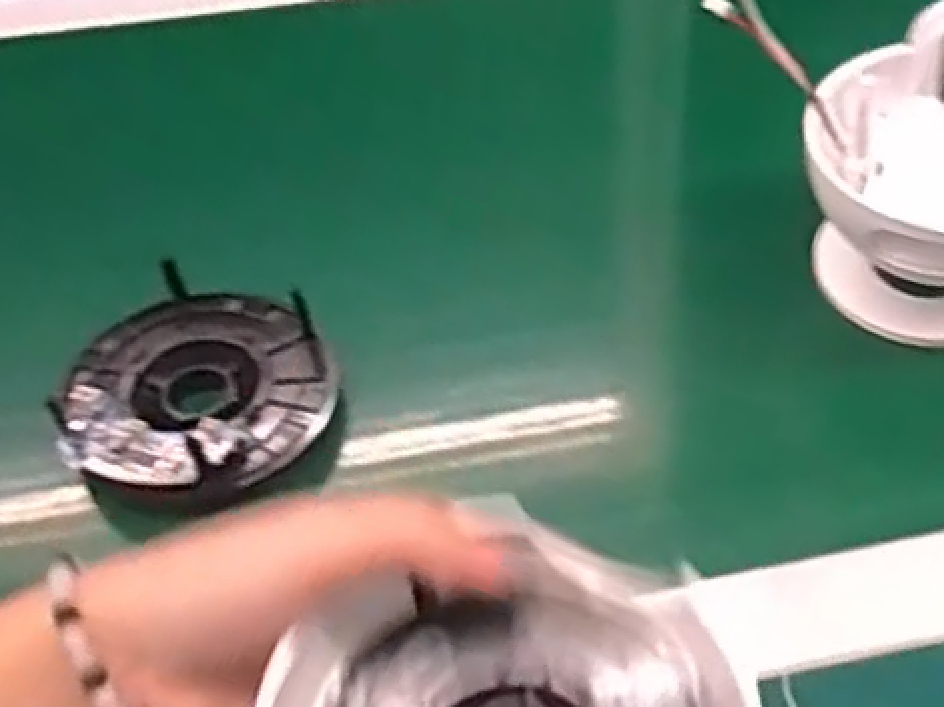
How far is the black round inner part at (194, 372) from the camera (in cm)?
45.2
